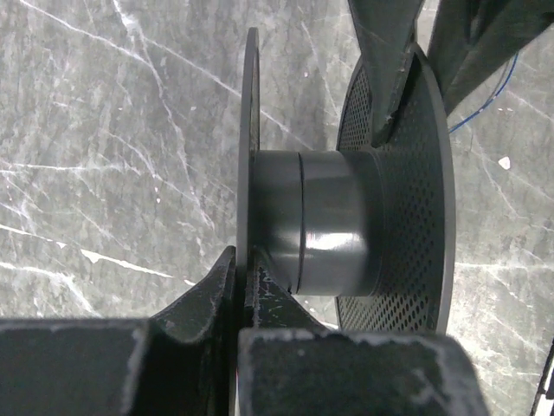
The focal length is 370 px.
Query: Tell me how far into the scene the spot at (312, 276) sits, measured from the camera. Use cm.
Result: 17.7
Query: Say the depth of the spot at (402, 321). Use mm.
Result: 146
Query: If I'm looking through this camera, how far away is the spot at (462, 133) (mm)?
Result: 317
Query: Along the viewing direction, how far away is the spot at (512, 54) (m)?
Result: 0.115
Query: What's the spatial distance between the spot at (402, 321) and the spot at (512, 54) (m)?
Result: 0.098
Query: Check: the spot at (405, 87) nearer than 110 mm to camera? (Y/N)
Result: N.
